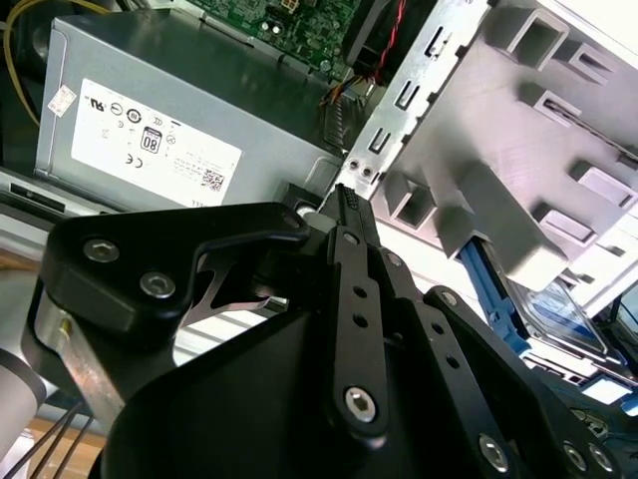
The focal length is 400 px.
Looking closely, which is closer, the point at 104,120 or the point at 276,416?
the point at 276,416

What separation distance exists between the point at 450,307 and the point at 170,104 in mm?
151

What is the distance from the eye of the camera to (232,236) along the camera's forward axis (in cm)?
9.6

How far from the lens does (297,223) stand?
0.380 feet

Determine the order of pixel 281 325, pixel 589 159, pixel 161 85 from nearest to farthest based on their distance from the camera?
pixel 281 325, pixel 161 85, pixel 589 159

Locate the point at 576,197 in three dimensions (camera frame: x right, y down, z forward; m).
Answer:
(0.239, -0.037, 0.360)

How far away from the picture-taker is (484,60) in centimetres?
30.4

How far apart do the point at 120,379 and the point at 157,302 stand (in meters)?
0.014

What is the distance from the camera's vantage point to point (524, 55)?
0.283 meters

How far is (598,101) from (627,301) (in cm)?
130.7

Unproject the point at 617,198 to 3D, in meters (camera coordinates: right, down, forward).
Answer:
(0.268, -0.035, 0.349)

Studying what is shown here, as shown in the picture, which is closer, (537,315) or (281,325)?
(281,325)

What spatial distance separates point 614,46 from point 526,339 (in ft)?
0.765

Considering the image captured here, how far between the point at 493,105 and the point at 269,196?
0.225 meters

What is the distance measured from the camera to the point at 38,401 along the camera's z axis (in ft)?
1.294

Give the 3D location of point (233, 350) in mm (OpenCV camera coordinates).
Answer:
(-15, 21, 72)

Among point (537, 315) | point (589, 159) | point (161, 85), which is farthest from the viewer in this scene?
point (589, 159)

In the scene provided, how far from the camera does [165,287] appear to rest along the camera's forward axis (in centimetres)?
7.4

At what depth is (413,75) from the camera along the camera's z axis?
0.516ft

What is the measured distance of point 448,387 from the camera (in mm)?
74

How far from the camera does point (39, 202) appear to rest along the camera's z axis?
20.1cm

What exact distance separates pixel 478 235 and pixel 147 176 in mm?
270

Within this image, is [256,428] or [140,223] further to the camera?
[140,223]
